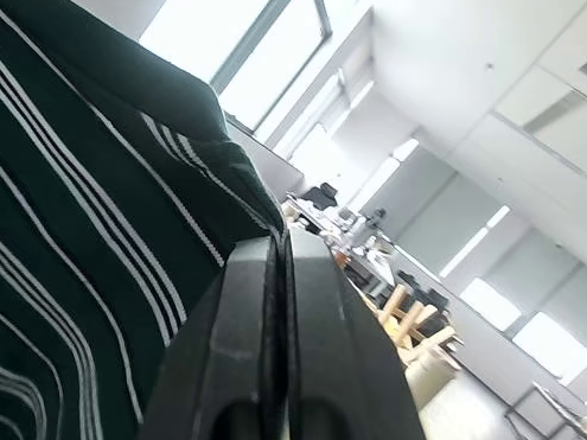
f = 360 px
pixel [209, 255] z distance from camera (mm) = 111
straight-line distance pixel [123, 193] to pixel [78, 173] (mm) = 18
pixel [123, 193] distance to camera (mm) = 115
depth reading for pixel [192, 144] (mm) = 109
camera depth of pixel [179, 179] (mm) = 111
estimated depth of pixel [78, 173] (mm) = 117
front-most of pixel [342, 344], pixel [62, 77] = pixel [342, 344]
